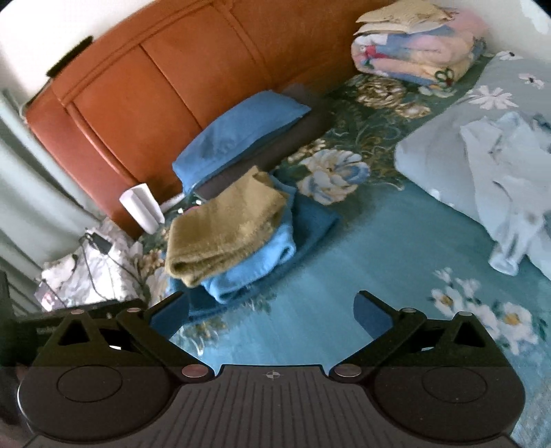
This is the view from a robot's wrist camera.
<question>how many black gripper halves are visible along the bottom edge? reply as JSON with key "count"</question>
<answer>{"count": 2}</answer>
<question>How far is it from the spot at pixel x=435, y=174 over to the orange headboard at x=165, y=69? Measure in centimeters.</question>
<answer>It's about 75.4 centimetres.</answer>
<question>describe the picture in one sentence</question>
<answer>A black gripper is over a bed with a blue floral sheet, with folded fabric in tan, blue and dark colors piled near a reddish-brown headboard.</answer>
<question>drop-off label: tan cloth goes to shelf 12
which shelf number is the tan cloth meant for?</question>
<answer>The tan cloth goes to shelf 12.</answer>
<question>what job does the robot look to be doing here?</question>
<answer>It looks like it's sorting or folding laundry.</answer>
<question>Distance of the orange headboard at x=165, y=69 from camera < 30 centimetres? Answer yes or no.</question>
<answer>No.</answer>
<question>The spot at pixel x=99, y=64 — depth? Measure in centimeters.</question>
<answer>Roughly 50.3 centimetres.</answer>
